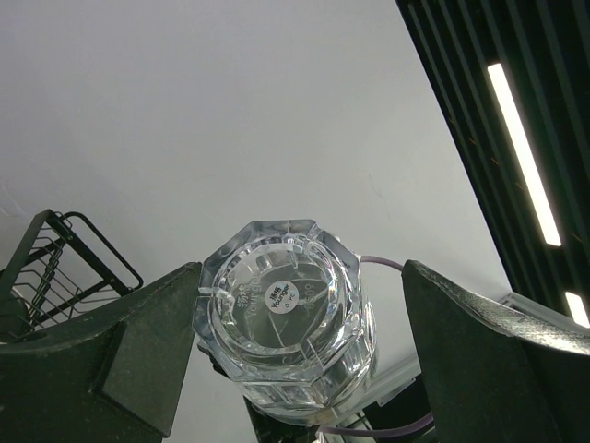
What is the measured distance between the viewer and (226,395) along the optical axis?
75.4 cm

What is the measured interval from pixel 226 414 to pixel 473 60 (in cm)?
238.2

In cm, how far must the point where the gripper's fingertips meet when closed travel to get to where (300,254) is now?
0.7

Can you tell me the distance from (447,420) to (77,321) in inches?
4.02

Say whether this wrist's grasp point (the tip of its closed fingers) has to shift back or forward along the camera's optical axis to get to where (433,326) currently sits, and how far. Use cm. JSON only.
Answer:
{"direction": "back", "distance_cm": 3.8}

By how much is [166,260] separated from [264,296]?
1.990ft

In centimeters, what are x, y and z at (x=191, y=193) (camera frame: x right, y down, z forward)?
(-20.5, -5.4, 68.0)

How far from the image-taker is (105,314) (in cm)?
9.0

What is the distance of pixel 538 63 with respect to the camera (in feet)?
5.844

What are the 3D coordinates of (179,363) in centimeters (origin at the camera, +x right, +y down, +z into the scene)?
(-4.1, 4.7, 12.1)

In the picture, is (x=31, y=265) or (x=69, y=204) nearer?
(x=31, y=265)

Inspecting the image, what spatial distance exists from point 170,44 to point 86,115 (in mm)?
193

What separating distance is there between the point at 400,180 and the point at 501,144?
1965 mm

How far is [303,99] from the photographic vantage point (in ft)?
2.246

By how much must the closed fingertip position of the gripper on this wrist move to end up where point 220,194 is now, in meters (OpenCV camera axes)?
(-0.152, -0.072, 0.541)

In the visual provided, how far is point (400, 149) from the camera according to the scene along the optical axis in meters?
0.737

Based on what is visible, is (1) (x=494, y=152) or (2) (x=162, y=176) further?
(1) (x=494, y=152)

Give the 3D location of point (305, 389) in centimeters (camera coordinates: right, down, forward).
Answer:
(0.2, 6.0, 12.9)

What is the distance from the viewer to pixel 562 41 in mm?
1657

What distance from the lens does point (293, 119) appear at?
688 millimetres

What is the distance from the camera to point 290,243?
0.491 feet

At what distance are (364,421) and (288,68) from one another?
87.2cm

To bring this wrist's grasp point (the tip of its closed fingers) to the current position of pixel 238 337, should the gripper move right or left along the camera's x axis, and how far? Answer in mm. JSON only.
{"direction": "left", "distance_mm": 23}

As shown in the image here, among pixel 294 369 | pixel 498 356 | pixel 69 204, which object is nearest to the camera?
pixel 498 356

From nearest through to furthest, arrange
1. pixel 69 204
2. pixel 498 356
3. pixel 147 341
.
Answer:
pixel 498 356 < pixel 147 341 < pixel 69 204

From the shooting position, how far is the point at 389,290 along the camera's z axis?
78.9 cm
